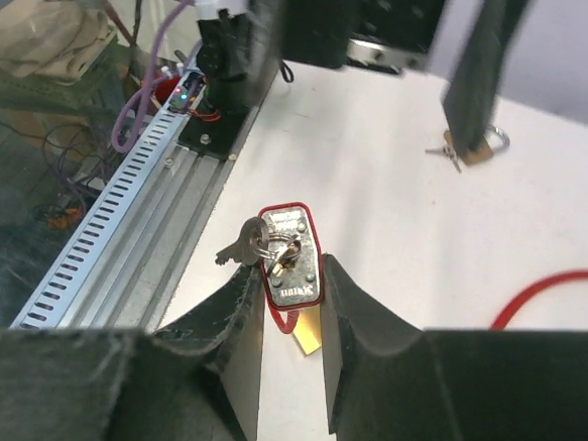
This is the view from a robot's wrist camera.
- In this picture, how far from the camera is pixel <559, 138>?
(a) 26.0 inches (b) 48.7 inches
- a
- I need to know: is pixel <399, 127> nearer the camera than pixel <485, 95> is?
(a) No (b) Yes
- a
- Order pixel <409, 182> and pixel <115, 70> by distance to the camera: which is closest?
(a) pixel <409, 182> (b) pixel <115, 70>
- a
- what is distance of pixel <412, 159> to the camera
(a) 22.5 inches (b) 39.5 inches
- a
- Find the depth of pixel <130, 218>.
(a) 10.1 inches (b) 17.7 inches (c) 3.3 inches (d) 5.8 inches
- b
